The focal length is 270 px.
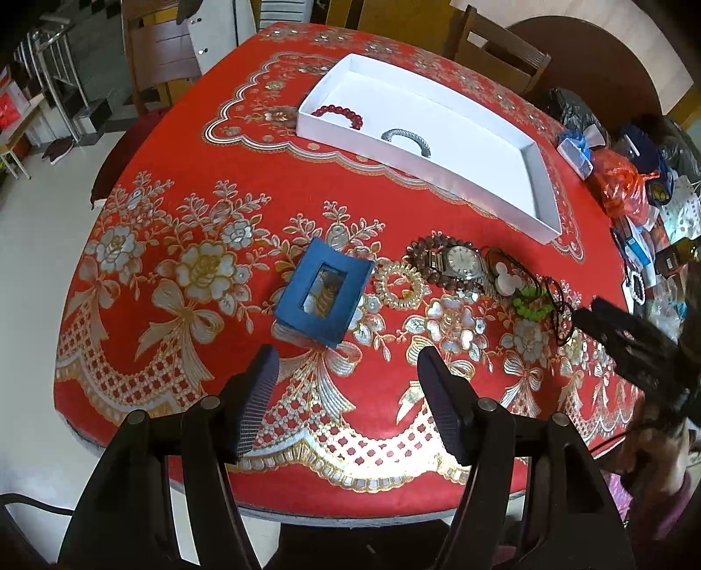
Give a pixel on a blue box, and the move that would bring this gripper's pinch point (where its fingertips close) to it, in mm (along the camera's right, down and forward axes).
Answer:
[323,293], offset (-18, -30, 75)

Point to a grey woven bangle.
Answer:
(408,139)

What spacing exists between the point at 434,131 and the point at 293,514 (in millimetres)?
438

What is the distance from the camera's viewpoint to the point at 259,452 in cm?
15.8

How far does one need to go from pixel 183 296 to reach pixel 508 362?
0.960ft

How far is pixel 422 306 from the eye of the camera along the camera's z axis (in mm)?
219

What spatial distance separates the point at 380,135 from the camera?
276mm

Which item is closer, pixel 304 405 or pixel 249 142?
pixel 304 405

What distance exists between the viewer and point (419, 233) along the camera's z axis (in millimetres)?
243

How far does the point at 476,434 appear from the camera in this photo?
0.213 feet

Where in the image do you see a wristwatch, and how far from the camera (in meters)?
[461, 262], 0.228 meters

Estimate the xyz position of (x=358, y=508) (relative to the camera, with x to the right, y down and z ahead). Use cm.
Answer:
(0.9, 16.9, 15.5)

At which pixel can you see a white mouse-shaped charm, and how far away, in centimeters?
(507, 281), 23.8 centimeters

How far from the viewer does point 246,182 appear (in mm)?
224

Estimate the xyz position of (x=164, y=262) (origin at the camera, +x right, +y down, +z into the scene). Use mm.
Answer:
(-151, -20, 185)

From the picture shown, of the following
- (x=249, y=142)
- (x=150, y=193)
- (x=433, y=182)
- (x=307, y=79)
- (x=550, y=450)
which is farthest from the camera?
(x=307, y=79)

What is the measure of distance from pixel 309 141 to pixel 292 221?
0.342ft

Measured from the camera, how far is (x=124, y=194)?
19.4 centimetres

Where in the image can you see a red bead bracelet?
(345, 112)

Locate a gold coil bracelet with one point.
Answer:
(401, 286)

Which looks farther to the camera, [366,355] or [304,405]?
[366,355]

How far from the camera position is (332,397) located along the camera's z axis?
0.597 feet

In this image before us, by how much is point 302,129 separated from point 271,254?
14.3cm
